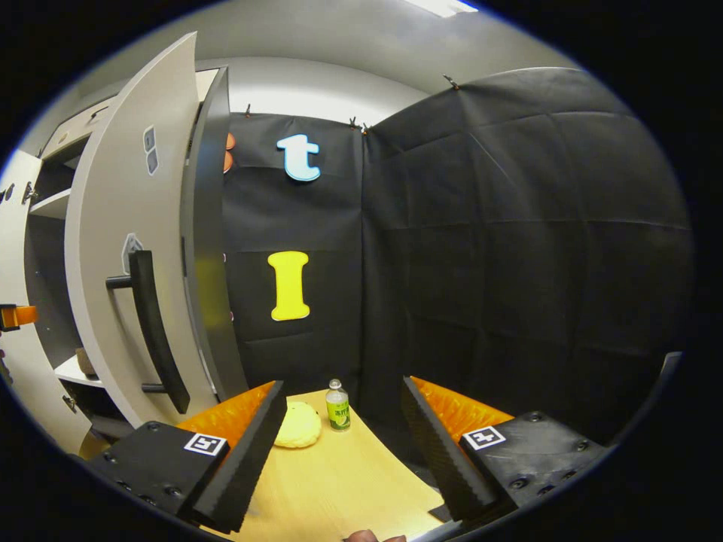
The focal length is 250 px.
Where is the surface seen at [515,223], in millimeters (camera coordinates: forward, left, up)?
(562, -432, 149)

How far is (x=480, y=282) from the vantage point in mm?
677

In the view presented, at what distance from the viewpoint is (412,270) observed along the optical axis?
91.7 cm

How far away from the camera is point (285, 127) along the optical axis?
3.016ft

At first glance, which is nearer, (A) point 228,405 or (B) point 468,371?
(A) point 228,405

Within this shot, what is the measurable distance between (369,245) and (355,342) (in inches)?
21.96

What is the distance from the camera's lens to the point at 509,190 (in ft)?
1.829

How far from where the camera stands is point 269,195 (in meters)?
0.918

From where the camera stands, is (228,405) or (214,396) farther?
(214,396)

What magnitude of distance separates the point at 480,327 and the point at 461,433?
2.298 feet

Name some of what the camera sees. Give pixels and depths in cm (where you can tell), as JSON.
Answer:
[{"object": "small bottle", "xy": [337, 406], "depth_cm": 58.3}, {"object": "wooden floor", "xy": [345, 481]}]

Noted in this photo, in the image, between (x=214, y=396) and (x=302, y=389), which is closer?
(x=214, y=396)

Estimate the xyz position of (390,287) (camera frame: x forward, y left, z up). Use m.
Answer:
(1.031, -0.126, -0.079)

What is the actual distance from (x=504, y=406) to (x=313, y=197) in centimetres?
119.7

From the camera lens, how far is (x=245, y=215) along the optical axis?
34.40 inches

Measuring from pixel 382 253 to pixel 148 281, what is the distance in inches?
38.52

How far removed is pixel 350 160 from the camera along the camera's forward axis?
3.616 ft

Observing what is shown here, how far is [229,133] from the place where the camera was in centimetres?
78.4
